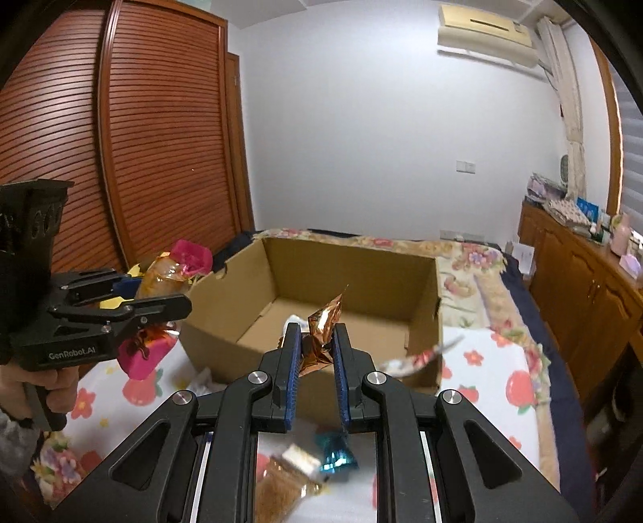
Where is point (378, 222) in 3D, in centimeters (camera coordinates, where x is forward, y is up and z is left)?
(211.8, 39.3, -56.5)

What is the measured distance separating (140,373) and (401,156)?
6.830 ft

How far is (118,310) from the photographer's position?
0.117 meters

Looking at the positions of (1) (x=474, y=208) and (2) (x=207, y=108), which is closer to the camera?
(2) (x=207, y=108)

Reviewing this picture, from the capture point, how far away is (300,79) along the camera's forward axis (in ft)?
5.526

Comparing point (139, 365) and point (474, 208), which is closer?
point (139, 365)

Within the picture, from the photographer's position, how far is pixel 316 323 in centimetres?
12.5

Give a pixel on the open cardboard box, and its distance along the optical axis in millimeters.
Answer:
[353, 278], 409 millimeters

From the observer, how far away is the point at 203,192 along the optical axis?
106.0 cm

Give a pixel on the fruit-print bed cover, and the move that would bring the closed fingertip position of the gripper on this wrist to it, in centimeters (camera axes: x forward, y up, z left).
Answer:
(502, 378), offset (12.9, -12.9, -27.6)

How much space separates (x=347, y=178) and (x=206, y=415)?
2137mm

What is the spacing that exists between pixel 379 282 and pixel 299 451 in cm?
27.9

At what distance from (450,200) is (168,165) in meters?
1.998

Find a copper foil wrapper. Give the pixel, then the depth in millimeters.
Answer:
[321, 334], 119 millimeters

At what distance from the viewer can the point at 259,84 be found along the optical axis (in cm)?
179.4

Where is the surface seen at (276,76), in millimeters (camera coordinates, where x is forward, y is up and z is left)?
(1715, 1703, 342)

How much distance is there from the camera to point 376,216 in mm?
2098

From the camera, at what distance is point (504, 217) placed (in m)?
1.669

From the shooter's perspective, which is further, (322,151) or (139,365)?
(322,151)

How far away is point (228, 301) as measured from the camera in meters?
0.368
